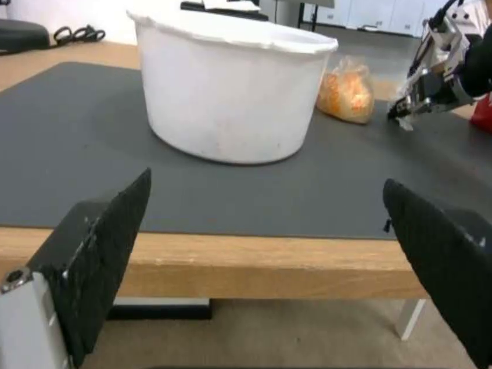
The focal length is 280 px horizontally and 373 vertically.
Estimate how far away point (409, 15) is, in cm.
273.5
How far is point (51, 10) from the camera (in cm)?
70.5
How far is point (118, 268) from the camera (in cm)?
9.7
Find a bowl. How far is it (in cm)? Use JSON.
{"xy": [227, 89], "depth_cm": 25.0}
